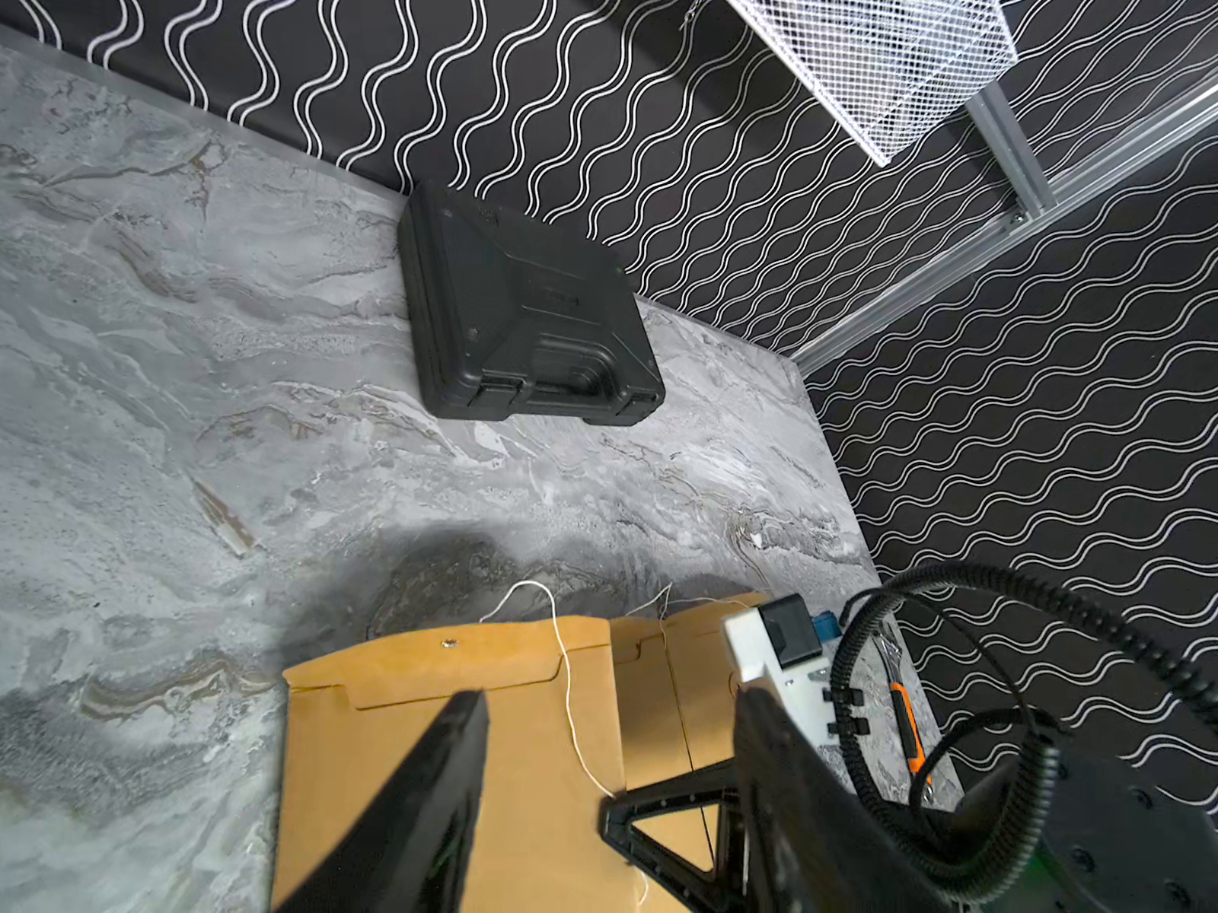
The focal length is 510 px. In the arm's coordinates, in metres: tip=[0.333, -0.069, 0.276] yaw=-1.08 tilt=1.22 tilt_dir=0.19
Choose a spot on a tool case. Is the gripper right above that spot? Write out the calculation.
Tool case: at (529, 334)
Where the gripper would land: (297, 796)
Offset right in the image ≈ 0.060 m
Offset up in the image ≈ 0.295 m
Image right, in the arm's axes = (cos(yaw), sin(yaw)) = (cos(-1.08), sin(-1.08)) = (0.471, -0.882)
Image up, in the arm's axes = (-sin(yaw), cos(yaw)) = (0.882, 0.471)
Move = offset right × image right + offset up × image up = 0.060 × (0.471, -0.882) + 0.295 × (0.882, 0.471) = (0.288, 0.086) m
New position = tip + move = (0.333, -0.069) + (0.288, 0.086) = (0.621, 0.017) m
Length of the move = √(0.288² + 0.086²) = 0.301 m
Lined up (within 0.02 m)? 0.301 ≥ 0.02, so no
